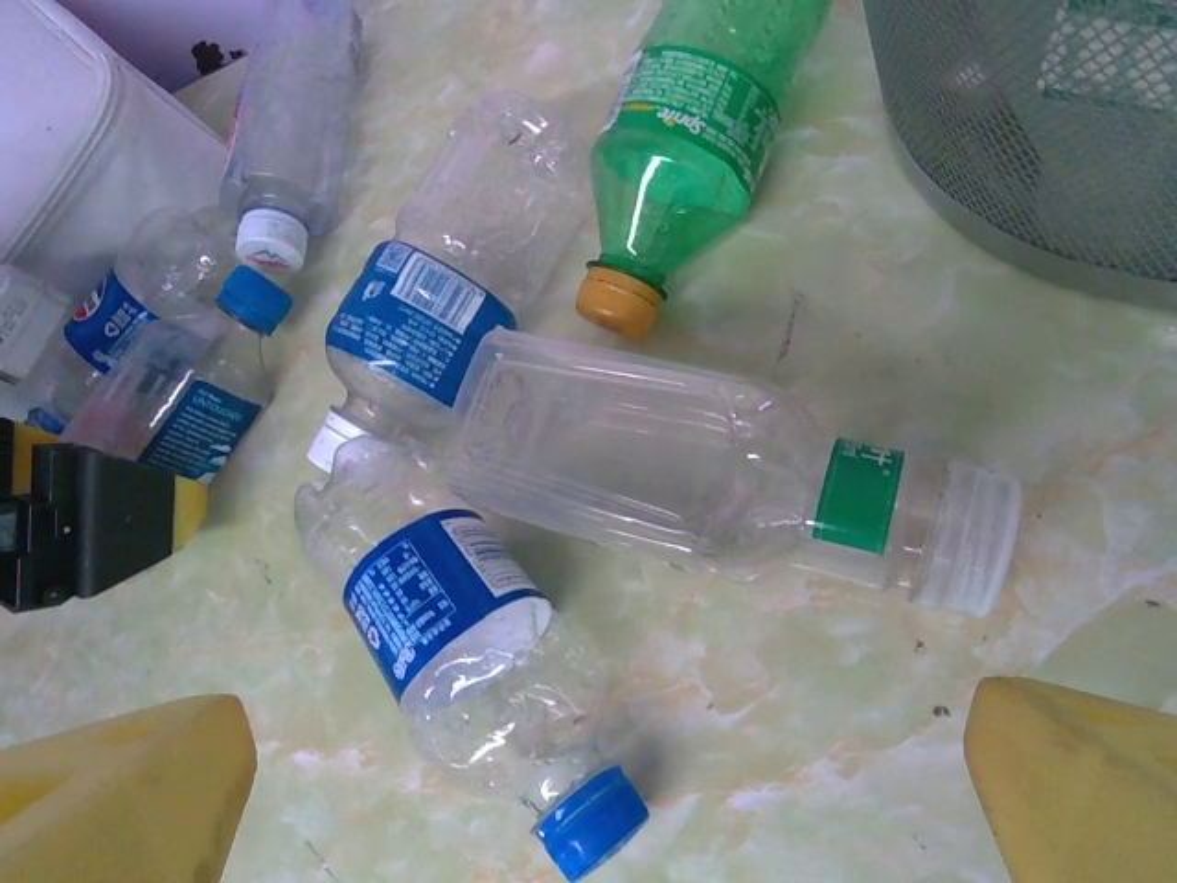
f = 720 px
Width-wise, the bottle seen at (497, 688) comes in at 5.3 cm.
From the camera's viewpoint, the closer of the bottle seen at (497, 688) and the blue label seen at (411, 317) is the bottle.
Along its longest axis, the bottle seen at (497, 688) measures 14.8 cm.
